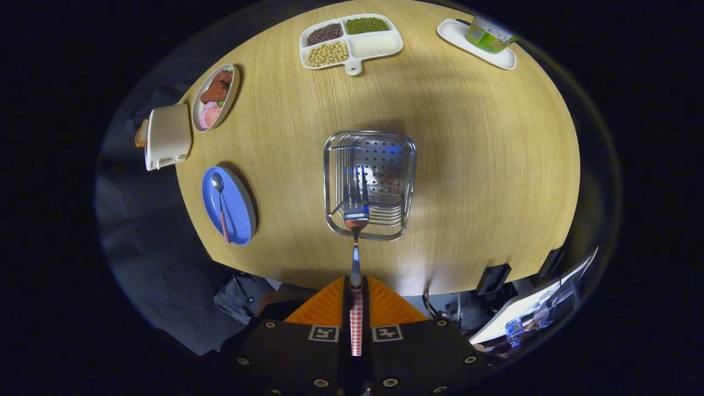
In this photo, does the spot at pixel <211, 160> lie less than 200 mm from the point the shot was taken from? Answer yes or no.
No
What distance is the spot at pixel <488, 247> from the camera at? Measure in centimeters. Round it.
Its depth is about 22 cm.
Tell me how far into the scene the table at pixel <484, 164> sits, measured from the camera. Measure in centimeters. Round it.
19 cm from the camera.
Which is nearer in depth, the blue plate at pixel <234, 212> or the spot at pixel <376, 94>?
the spot at pixel <376, 94>
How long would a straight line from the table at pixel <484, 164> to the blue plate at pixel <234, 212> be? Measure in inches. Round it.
Around 19 in.
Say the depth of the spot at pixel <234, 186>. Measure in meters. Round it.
0.31 m from the camera.
